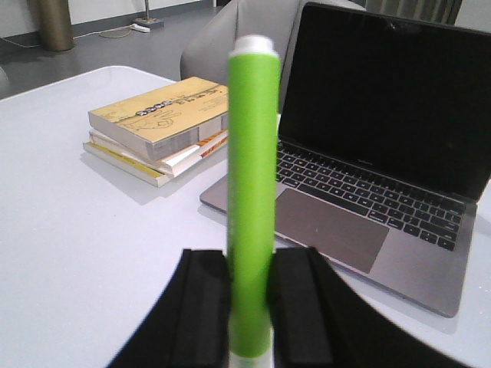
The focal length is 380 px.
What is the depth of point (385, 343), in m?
0.069
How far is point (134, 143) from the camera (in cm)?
49.8
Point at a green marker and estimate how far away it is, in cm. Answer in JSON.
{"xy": [253, 61], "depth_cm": 9.2}
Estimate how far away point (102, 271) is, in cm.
38.7
